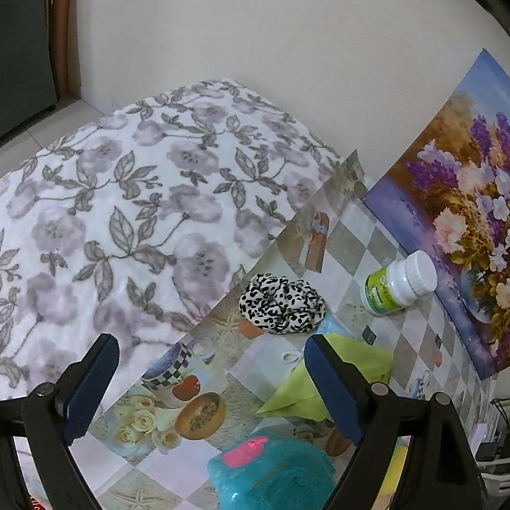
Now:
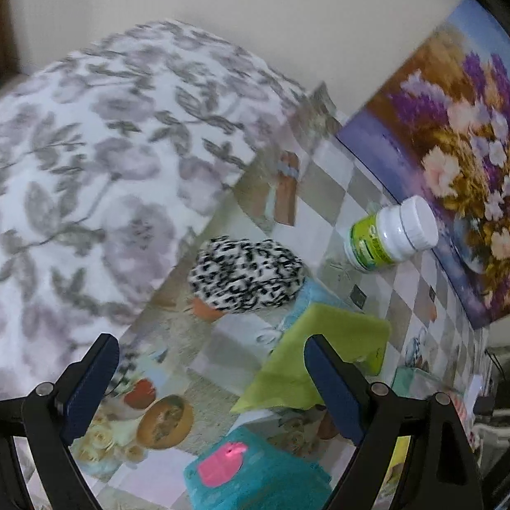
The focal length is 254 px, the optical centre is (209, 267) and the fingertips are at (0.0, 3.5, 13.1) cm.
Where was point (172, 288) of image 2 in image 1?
[224, 309]
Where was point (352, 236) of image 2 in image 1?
[367, 284]
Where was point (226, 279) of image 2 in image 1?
[266, 305]
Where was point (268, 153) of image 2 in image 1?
[305, 212]
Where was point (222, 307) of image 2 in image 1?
[262, 325]
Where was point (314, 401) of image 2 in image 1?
[323, 415]
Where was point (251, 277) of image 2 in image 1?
[285, 304]
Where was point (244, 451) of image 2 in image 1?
[266, 441]
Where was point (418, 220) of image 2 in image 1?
[417, 269]
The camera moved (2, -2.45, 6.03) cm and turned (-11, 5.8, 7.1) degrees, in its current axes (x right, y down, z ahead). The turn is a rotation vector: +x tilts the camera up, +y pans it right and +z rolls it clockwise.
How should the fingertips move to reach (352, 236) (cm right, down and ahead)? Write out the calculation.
In image 1: (367, 284)
Lens distortion: too large to triangulate
Depth: about 24.5 cm
Right of the camera: about 15.6 cm
Down from the camera: about -3.5 cm
From the fingertips = (right, down, depth) - fingertips = (15.6, -3.5, 24.5) - (0.0, 3.5, 13.1) = (15.6, -7.0, 11.4) cm
Between the fingers? no
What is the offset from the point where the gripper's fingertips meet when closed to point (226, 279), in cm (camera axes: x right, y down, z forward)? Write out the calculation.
In image 1: (266, 305)
Lens distortion: small
Corrected for the turn = (266, 305) rotated by (11, -5.8, -7.1) degrees = (240, 250)
Disparity in y = 250 - 279 = -29 px
Pixels from centre = 250 - 267 = -17 px
Depth = (focal length * move down - pixels from centre * move ahead) / disparity = (254 * (-2.45) - (-17) * 6.03) / (-29) = (-622.3 - (-102.51)) / (-29) = -519.79 / (-29) = 17.9 cm
Right of the camera = (x - centre x) * depth / focal length = (226 - 209) * 17.9 / 254 = 1.2 cm
Down from the camera = (y - centre y) * depth / focal length = (279 - 267) * 17.9 / 254 = 0.8 cm
From the fingertips = (right, down, depth) - fingertips = (1.2, 0.8, 17.9) - (0.0, 3.5, 13.1) = (1.2, -2.7, 4.8) cm
Between the fingers? no
